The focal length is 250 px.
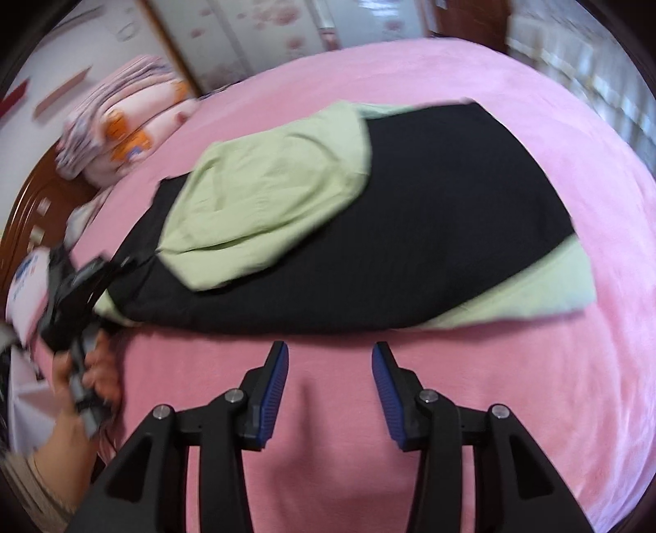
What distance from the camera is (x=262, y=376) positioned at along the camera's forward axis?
8.8 centimetres

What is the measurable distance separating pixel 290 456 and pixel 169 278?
196 mm

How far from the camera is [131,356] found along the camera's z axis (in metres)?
0.228

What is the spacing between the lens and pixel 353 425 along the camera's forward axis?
151 mm

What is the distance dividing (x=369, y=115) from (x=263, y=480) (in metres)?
0.426

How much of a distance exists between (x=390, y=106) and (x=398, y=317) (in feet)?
1.011

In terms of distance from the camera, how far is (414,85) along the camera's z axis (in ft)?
1.252

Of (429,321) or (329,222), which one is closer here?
(429,321)

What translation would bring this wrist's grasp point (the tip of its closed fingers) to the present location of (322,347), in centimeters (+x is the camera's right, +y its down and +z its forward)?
(-0.6, 1.3, 5.5)

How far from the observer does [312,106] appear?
1.432 ft

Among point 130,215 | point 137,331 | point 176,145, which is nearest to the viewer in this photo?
point 137,331

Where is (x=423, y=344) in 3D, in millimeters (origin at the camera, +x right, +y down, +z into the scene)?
(64, 43, 161)

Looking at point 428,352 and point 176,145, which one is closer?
point 428,352

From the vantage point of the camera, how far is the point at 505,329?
0.478 feet

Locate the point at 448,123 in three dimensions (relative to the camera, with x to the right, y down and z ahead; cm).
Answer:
(14.6, -19.4, 24.0)

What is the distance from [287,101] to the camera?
0.519 m

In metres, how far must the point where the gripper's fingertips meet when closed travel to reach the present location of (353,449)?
0.078

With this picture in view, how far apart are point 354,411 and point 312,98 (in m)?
0.606

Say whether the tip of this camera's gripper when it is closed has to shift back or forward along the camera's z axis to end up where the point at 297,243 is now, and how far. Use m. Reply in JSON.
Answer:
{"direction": "forward", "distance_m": 0.077}

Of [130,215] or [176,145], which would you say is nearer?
[130,215]

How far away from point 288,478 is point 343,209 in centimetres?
21.9

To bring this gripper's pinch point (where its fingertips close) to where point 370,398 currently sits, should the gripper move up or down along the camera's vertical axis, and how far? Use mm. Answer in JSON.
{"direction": "down", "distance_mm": 44}

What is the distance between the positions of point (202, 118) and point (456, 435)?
1225mm

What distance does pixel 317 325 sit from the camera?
173 mm

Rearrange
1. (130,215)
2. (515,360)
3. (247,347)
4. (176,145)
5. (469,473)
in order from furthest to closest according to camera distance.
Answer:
(176,145)
(130,215)
(247,347)
(515,360)
(469,473)

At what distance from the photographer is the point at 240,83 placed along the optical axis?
1.100 meters

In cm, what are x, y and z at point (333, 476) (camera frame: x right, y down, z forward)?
(0.3, 13.0, 13.1)
